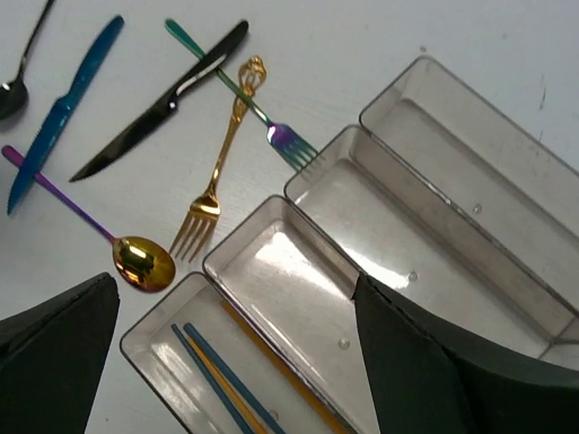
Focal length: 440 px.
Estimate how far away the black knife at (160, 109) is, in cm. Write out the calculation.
Real size ≈ 19.7 cm
Edge pixels: (89, 176), (247, 30)
Apparent size = sqrt((247 - 89)^2 + (176 - 30)^2) = 215 px
Depth = focal length * real size / apparent size = 440 * 19.7 / 215 = 40.3 cm
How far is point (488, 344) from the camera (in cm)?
8.9
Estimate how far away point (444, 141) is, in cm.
37.8
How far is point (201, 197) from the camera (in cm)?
38.3
